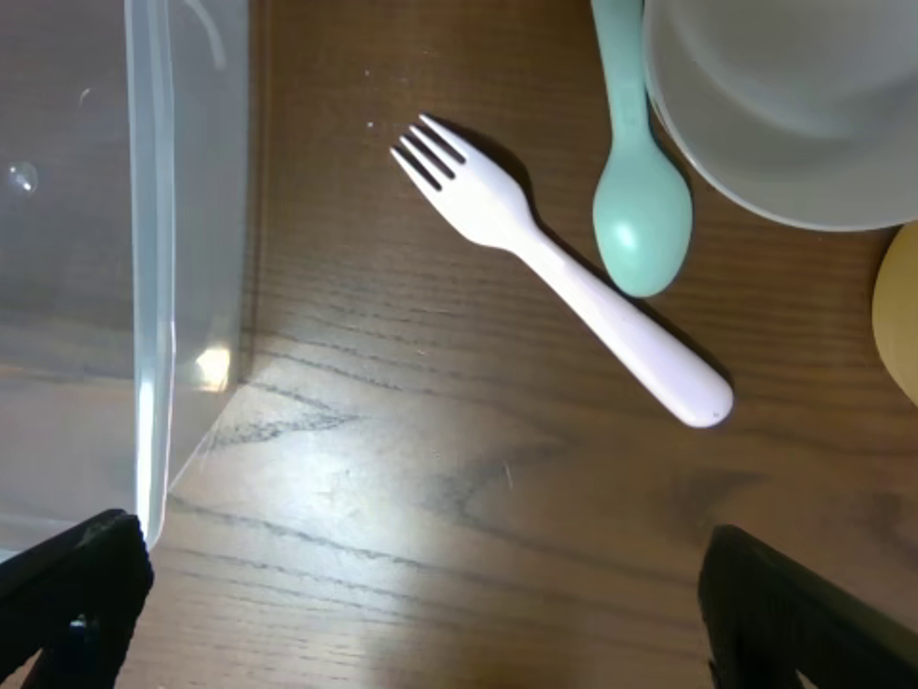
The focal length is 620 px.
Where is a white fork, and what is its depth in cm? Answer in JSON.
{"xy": [479, 200], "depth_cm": 21.5}
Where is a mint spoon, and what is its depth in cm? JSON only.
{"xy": [643, 203], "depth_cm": 21.2}
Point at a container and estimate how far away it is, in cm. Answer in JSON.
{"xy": [27, 134], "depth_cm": 22.9}
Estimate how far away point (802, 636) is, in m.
0.07
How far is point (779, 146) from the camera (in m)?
0.21
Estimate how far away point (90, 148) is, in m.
0.23
